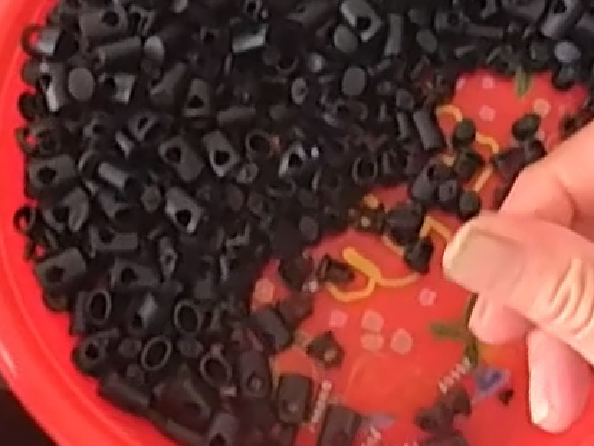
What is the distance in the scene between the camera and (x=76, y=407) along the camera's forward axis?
27.7cm

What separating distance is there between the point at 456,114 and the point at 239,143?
74mm

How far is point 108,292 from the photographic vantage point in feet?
0.946

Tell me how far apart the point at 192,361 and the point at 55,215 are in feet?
0.208

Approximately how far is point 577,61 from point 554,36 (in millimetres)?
11

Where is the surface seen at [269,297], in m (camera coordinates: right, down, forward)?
(-0.008, 0.024, 0.300)

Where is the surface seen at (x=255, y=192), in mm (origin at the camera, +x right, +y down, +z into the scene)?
(-13, -10, 299)

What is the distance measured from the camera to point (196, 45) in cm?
30.1

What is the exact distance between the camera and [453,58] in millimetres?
309

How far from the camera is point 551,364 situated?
8.24 inches

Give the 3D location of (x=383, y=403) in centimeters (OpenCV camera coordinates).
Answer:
(2.7, 5.6, 29.1)

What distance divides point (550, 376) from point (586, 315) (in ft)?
0.106

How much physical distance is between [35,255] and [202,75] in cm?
7.7

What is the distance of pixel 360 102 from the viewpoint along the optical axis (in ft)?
0.997

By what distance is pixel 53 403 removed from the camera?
27.5cm

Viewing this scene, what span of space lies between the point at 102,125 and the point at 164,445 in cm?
10.0

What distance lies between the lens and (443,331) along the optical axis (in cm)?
29.5

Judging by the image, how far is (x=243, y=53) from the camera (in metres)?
0.304
